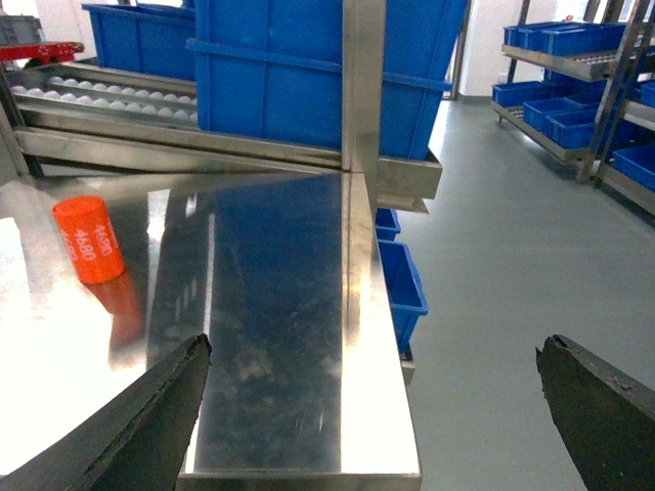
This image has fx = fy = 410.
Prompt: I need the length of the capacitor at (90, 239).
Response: 3.7 inches

